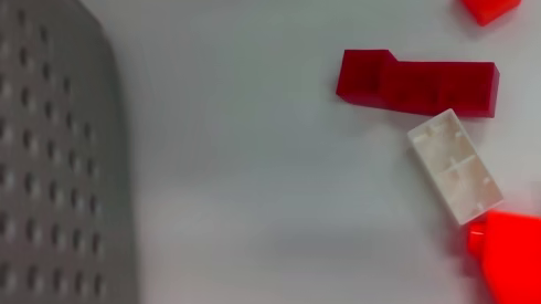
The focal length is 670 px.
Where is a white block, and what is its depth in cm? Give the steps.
Location: (469, 191)
Edges: (428, 120), (482, 213)
Size in the image = √((482 − 428)² + (213 − 120)²) = 108 px
Real size ≈ 3.1 cm
Distance from the camera = focal length × real size / size in the image = 670 × 3.1 / 108 = 19.2 cm
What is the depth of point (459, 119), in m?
0.214
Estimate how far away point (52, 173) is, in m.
0.159
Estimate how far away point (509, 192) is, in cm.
20.6
